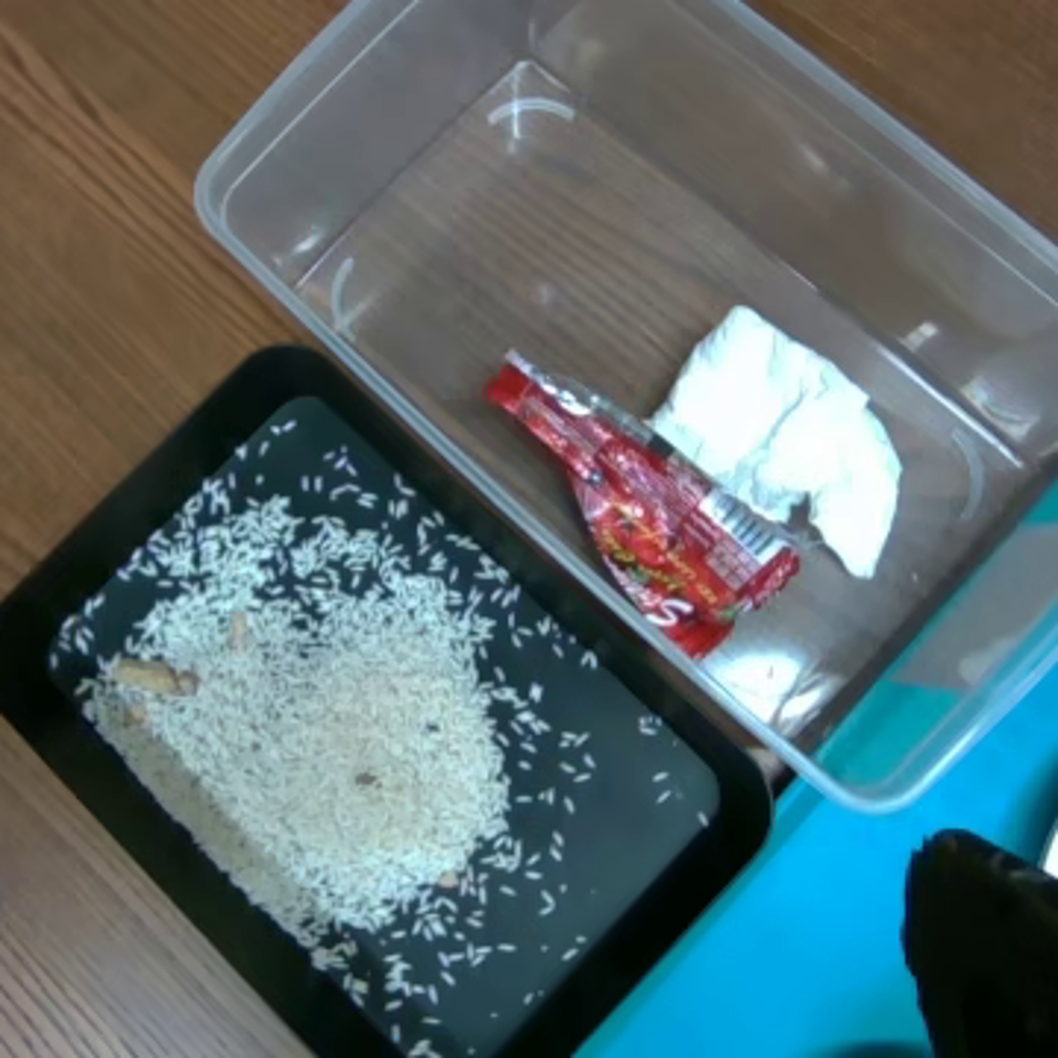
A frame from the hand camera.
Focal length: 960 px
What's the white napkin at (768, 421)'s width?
Approximately 6.2 cm
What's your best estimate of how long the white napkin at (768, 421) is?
Approximately 9.8 cm
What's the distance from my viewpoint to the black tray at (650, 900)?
Approximately 37.8 cm
